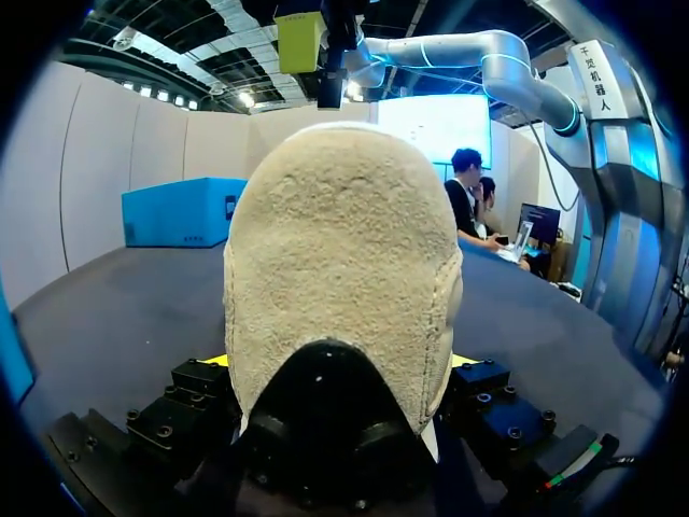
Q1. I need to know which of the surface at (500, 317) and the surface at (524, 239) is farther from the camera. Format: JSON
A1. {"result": "surface at (524, 239)"}

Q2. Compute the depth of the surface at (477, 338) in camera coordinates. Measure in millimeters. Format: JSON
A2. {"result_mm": 165}

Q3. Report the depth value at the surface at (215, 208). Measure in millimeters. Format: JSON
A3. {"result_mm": 407}

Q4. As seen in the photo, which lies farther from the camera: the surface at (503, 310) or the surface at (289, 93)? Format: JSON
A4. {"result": "surface at (289, 93)"}

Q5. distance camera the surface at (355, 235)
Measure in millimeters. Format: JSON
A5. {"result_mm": 48}

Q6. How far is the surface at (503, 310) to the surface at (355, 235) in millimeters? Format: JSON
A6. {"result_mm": 249}

